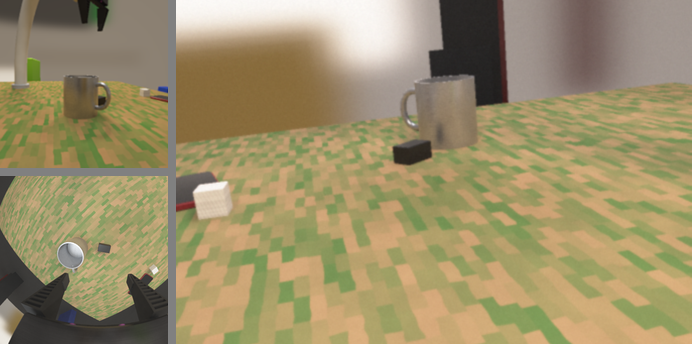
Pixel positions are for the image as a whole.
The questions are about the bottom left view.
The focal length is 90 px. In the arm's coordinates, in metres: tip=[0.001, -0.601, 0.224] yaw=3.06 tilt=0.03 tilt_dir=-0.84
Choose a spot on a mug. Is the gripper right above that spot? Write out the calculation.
Mug: pixel (72, 253)
Where the gripper would land: (99, 244)
Error right in the picture ≈ -0.111 m
Error up in the picture ≈ -0.043 m
Picture right, in the arm's axes = (cos(yaw), sin(yaw)) = (cos(3.06), sin(3.06)) = (-0.997, 0.082)
Picture up, in the arm's axes = (-sin(yaw), cos(yaw)) = (-0.082, -0.997)
Move = error right × picture right + error up × picture up = -0.111 × (-0.997, 0.082) + (-0.043) × (-0.082, -0.997) = (0.114, 0.034) m
New position = tip + move = (0.001, -0.601) + (0.114, 0.034) = (0.115, -0.567) m
Distance to move = √(0.114² + 0.034²) = 0.119 m
Lined up (within 0.02 m)? 0.119 ≥ 0.02, so no
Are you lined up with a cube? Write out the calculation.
Cube: pixel (153, 269)
Where the gripper would land: (99, 244)
Error right in the picture ≈ 0.247 m
Error up in the picture ≈ -0.102 m
Picture right, in the arm's axes = (cos(yaw), sin(yaw)) = (cos(3.06), sin(3.06)) = (-0.997, 0.082)
Picture up, in the arm's axes = (-sin(yaw), cos(yaw)) = (-0.082, -0.997)
Move = error right × picture right + error up × picture up = 0.247 × (-0.997, 0.082) + (-0.102) × (-0.082, -0.997) = (-0.238, 0.122) m
New position = tip + move = (0.001, -0.601) + (-0.238, 0.122) = (-0.237, -0.479) m
Distance to move = √((-0.238)² + 0.122²) = 0.267 m
Lined up (within 0.02 m)? 0.267 ≥ 0.02, so no
